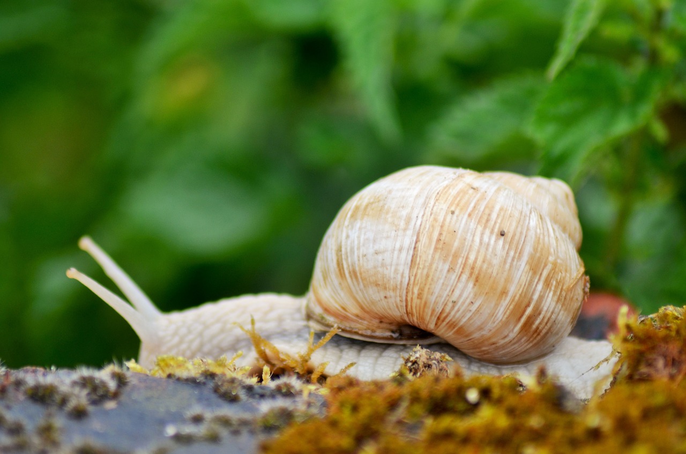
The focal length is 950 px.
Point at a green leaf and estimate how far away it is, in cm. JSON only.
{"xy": [198, 210], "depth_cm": 22.9}
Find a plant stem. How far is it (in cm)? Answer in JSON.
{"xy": [626, 201], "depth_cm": 18.8}
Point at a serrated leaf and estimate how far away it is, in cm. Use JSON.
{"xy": [590, 113], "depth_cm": 17.2}
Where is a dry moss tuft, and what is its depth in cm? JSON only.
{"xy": [191, 367], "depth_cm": 13.9}
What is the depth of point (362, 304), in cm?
15.5
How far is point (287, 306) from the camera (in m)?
0.170
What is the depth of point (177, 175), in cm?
23.6
